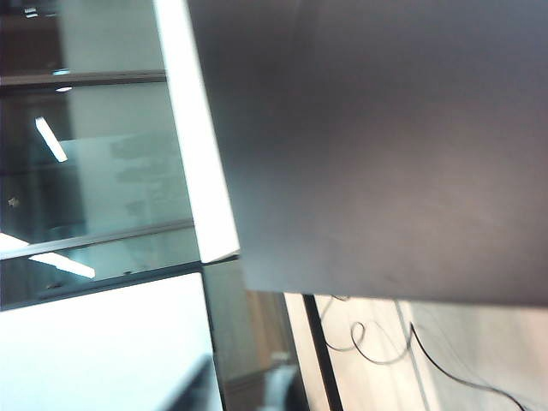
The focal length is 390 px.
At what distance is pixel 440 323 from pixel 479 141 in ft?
4.16

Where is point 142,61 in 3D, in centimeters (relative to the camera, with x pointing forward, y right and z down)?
(245.2, -85.5, -89.6)

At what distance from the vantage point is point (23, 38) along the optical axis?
225.0cm

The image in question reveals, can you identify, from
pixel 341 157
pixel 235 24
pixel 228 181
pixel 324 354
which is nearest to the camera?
pixel 341 157

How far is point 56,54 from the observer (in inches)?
90.32

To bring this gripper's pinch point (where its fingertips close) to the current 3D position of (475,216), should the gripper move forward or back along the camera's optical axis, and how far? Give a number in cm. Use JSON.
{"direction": "back", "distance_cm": 2.9}

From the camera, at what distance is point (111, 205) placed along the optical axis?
7.182ft

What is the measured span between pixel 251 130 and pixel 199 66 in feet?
0.33

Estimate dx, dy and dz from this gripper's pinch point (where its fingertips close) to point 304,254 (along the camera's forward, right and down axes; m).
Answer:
(0.046, 0.018, -0.019)

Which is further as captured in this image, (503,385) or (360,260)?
(503,385)

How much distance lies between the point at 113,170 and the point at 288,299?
1.28 m

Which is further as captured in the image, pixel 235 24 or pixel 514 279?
pixel 235 24

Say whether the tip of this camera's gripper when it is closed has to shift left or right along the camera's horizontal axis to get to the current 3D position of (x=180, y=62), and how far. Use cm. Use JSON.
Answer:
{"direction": "left", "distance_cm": 12.3}

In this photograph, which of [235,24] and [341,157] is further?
[235,24]

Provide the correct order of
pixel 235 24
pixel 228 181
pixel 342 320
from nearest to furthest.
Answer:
pixel 235 24 → pixel 228 181 → pixel 342 320

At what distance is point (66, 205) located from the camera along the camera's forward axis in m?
2.12

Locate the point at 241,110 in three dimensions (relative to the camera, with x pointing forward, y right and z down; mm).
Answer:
(184, -18, -44)

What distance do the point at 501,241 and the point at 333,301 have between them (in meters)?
1.81

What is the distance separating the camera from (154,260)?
2181 millimetres

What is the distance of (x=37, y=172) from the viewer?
211.3 cm

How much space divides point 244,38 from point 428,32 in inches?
4.22

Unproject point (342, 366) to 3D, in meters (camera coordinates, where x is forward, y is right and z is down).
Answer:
(1.808, 0.292, 0.753)

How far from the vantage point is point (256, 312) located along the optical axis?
95.10 inches

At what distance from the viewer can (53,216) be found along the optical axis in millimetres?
2090

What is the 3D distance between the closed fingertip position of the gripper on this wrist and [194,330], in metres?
1.07

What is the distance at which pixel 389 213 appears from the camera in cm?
8.9

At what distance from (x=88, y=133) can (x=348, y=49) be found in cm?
244.4
